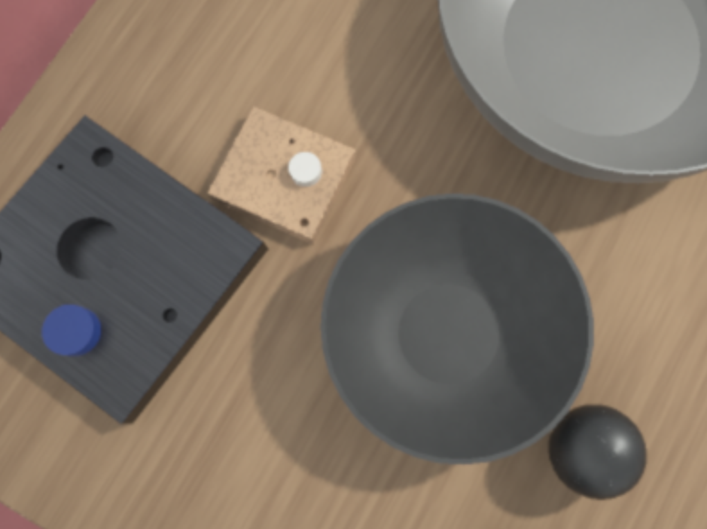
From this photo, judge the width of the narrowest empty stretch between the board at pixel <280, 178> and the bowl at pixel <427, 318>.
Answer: approx. 4 cm
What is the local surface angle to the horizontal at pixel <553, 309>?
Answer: approx. 54°
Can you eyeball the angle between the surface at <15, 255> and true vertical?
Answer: approx. 90°
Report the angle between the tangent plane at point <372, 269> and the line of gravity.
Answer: approx. 38°
